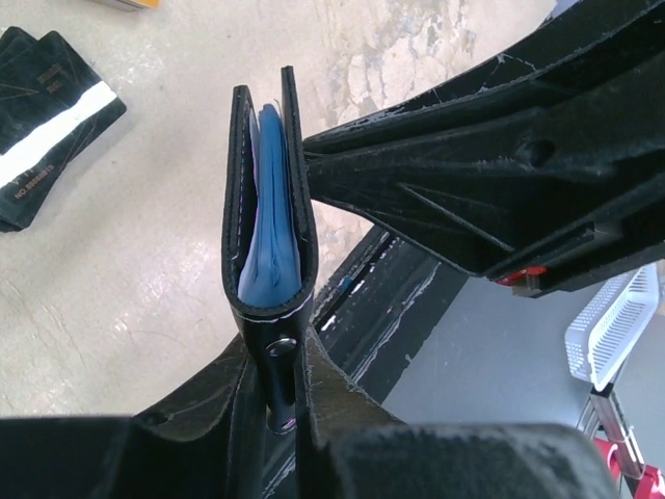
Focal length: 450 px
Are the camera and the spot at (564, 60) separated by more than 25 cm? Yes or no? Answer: no
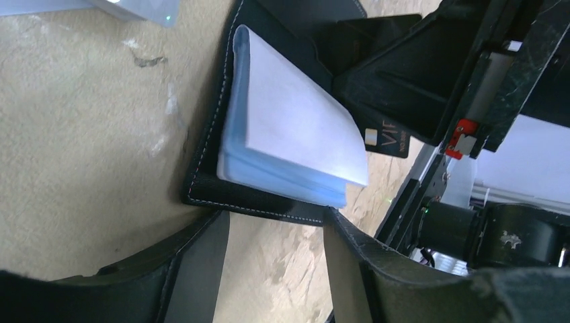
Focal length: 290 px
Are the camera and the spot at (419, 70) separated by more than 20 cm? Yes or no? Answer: no
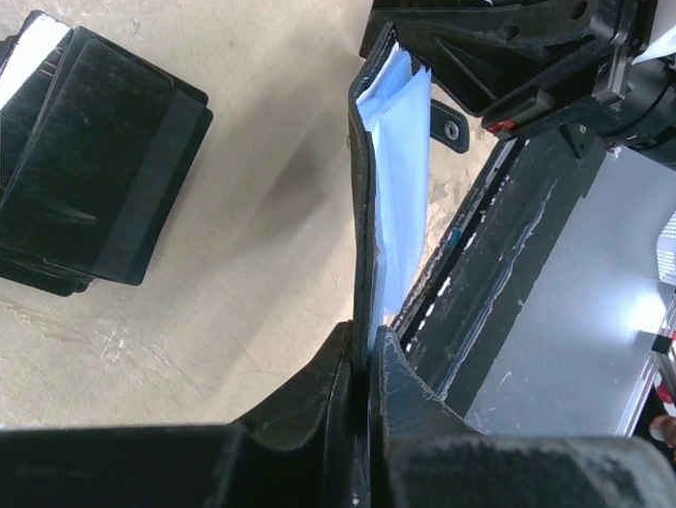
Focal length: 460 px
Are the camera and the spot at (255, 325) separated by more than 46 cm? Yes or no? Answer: no
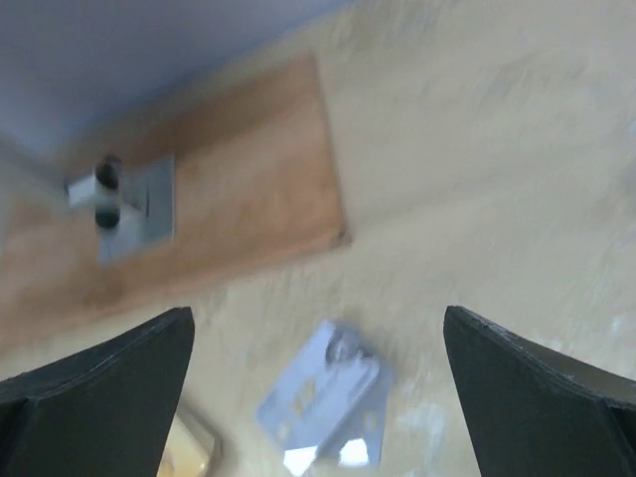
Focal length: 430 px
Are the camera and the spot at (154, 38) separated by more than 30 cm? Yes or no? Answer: yes
